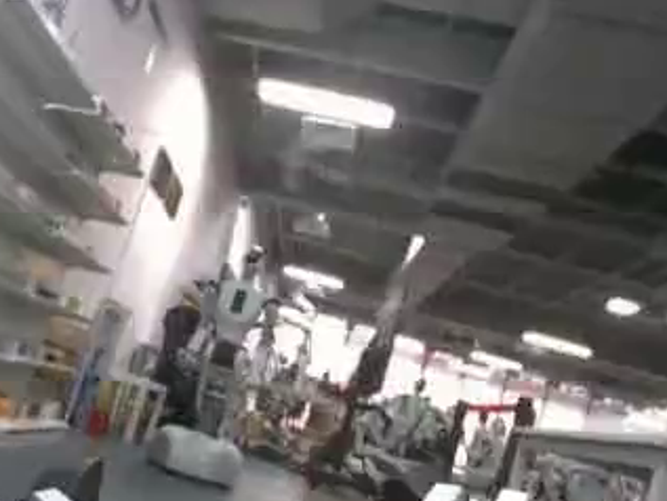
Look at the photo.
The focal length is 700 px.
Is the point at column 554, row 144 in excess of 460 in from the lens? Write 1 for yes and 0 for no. 0
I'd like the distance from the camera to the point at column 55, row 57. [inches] Roughly 110.6 in.
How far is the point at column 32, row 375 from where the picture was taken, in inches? 147.8 in from the camera.
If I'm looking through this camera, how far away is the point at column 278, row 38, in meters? It's 6.273 m away.
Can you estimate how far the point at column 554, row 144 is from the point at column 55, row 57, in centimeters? It comes to 401.5 cm.
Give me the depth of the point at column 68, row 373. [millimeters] It's roughly 4197 mm from the lens.
